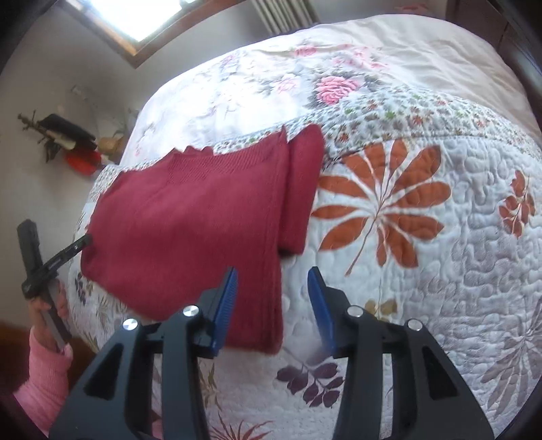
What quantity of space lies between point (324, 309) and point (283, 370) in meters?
0.132

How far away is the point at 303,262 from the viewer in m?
0.175

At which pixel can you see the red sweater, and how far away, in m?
[190, 234], 0.215 m

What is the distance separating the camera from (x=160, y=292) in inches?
8.25

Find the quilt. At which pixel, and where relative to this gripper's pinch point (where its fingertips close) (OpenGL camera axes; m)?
[423, 271], offset (0.159, -0.014, -0.044)

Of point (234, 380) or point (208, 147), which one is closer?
point (234, 380)

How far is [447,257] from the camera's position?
16.2cm

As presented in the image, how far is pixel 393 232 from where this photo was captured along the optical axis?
7.25 inches

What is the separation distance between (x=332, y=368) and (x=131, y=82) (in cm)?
261.4

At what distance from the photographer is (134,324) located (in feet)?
0.201

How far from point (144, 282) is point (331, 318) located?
0.246 meters

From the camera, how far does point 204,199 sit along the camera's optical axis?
0.841 feet

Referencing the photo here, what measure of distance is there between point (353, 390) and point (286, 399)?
0.566ft

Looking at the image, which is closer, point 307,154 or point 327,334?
point 327,334

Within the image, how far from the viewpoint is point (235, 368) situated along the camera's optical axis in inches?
6.77

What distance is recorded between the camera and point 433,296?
167 millimetres

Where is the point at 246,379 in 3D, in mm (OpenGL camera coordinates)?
(-27, -160, -168)

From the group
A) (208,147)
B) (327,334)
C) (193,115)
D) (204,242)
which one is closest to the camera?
(327,334)

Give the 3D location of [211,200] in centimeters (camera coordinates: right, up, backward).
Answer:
(-7.4, 2.8, -24.7)
